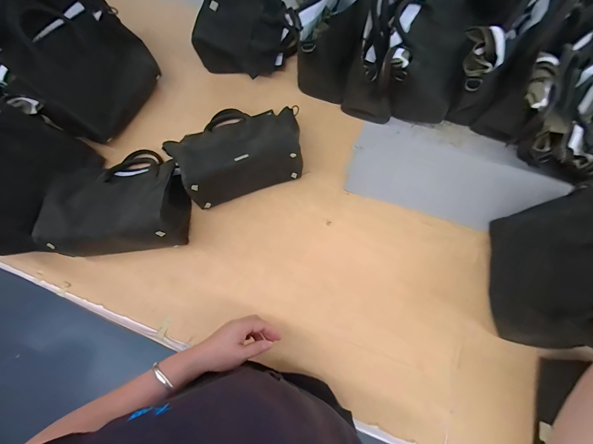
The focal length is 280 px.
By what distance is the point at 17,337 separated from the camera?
1.357m

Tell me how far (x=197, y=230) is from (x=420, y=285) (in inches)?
18.97

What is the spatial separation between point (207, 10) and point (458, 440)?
1.033 m

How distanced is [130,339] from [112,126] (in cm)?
139.3

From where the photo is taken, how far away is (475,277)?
1.849ft

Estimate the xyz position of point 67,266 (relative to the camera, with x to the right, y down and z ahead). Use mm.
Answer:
(-470, 91, 572)

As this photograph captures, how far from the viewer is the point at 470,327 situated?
1.760 feet

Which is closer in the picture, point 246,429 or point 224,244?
point 246,429

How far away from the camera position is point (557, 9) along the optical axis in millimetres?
461

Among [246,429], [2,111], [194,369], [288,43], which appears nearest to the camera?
[246,429]

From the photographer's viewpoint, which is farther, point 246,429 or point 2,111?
point 2,111

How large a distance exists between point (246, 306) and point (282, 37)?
0.702 metres

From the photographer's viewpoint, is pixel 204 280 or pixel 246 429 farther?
pixel 204 280

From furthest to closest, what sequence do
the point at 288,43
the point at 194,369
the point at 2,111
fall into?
the point at 288,43
the point at 2,111
the point at 194,369

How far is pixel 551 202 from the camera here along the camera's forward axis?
20.32 inches

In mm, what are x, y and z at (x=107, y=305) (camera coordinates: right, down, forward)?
(-386, 169, 568)

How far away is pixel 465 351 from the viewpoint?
0.524 meters

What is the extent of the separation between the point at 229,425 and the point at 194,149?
0.489 m

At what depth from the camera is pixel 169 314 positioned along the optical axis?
0.548m

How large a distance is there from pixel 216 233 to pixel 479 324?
1.835 ft

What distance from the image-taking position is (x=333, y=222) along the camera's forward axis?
609mm

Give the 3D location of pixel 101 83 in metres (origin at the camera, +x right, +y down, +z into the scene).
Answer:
(-0.495, -0.351, 0.708)

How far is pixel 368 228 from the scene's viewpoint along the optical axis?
1.933 ft
